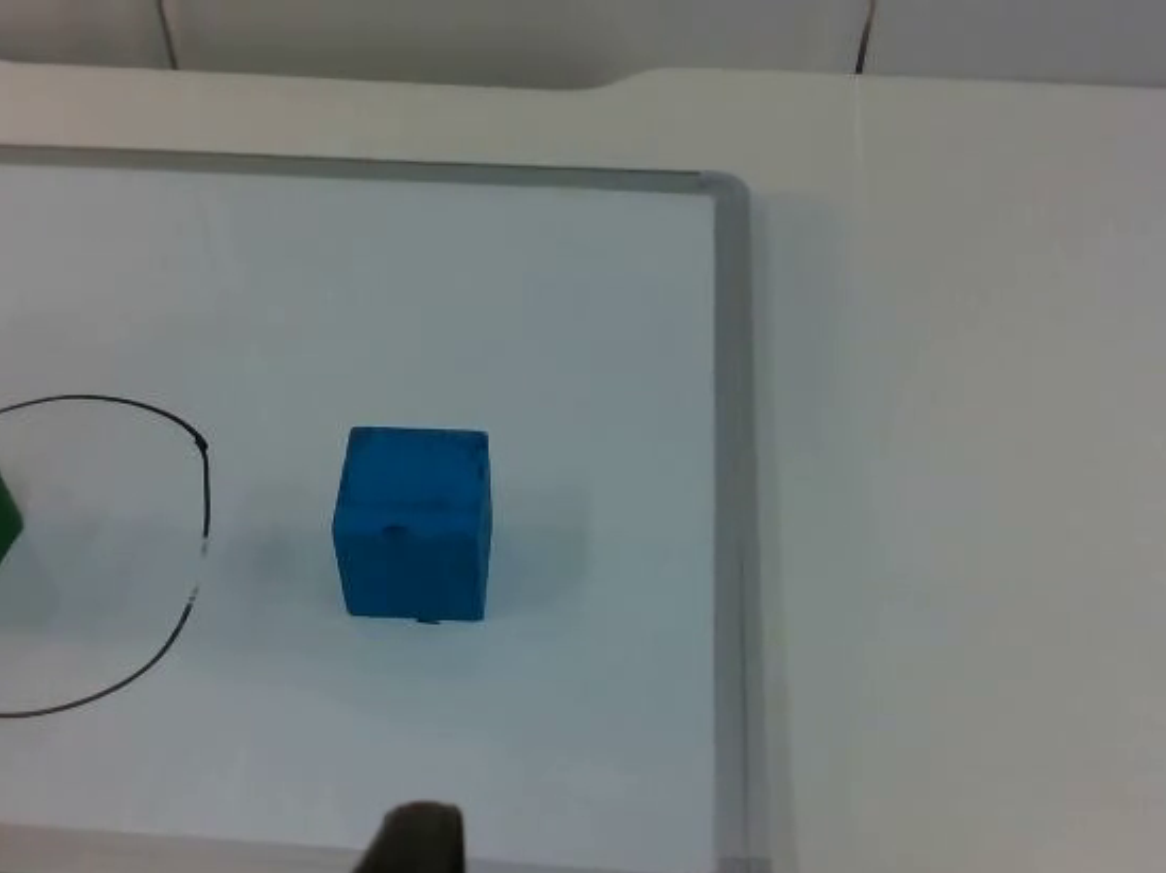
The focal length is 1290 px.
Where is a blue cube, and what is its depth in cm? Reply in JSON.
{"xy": [410, 515], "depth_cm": 42.9}
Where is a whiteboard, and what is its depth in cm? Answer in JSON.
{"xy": [283, 302], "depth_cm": 58.4}
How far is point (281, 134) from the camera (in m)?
0.685
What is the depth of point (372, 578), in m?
0.446
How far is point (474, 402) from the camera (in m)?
0.540
